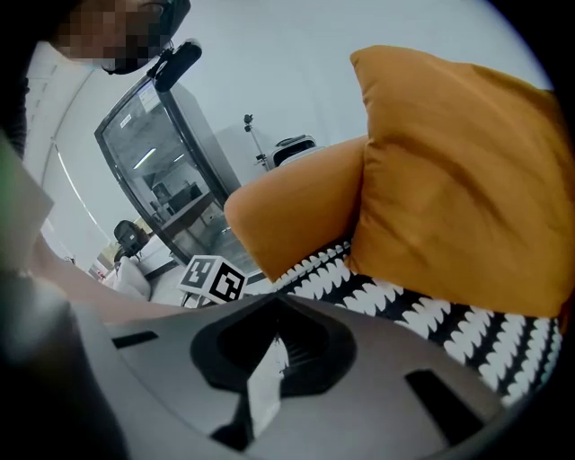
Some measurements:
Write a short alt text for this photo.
A wide-angle gripper view of an orange sofa with a black-and-white patterned seat in a white-walled room.
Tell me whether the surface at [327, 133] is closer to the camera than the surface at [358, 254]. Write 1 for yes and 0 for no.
0
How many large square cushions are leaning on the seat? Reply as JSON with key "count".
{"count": 1}
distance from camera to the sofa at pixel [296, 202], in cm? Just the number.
19.2
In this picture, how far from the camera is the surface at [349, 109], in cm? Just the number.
60.1
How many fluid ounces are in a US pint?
There are 16 US fluid ounces in a US pint.
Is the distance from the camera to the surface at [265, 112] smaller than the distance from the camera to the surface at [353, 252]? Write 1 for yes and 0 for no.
0
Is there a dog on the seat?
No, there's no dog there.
